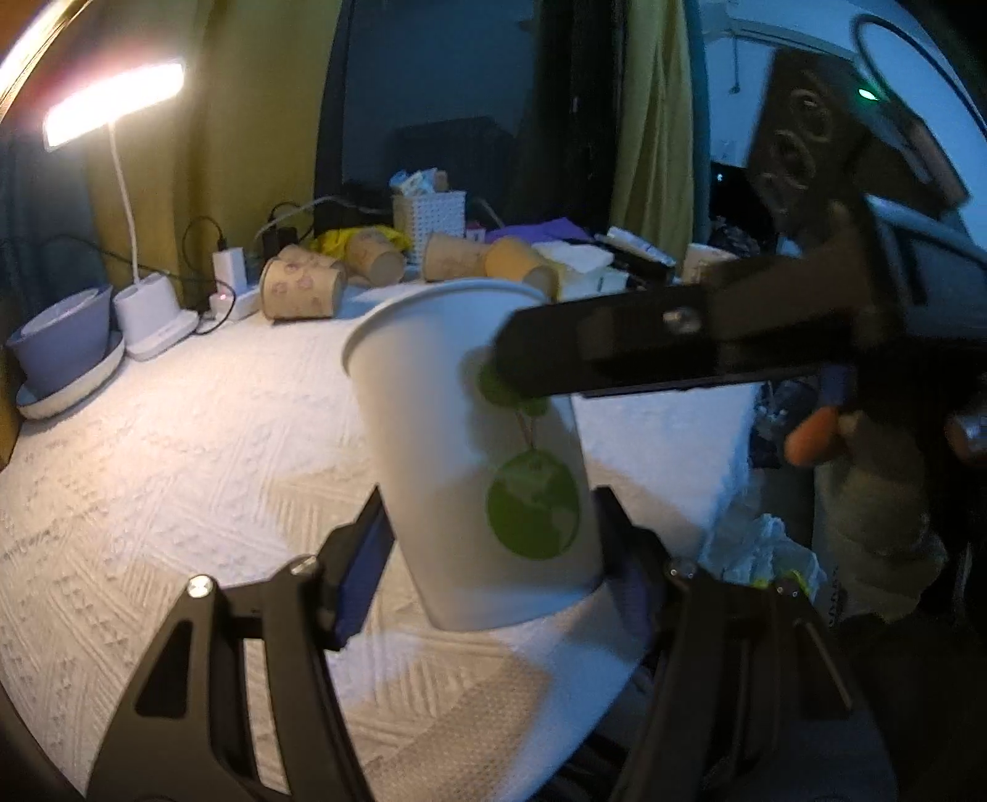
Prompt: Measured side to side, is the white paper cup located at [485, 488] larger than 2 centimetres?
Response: Yes.

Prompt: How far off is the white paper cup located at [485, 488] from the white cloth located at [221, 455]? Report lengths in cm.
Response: 20.4

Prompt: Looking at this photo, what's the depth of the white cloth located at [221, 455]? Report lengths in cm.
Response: 19.4

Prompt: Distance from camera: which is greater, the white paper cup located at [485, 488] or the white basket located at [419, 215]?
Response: white basket

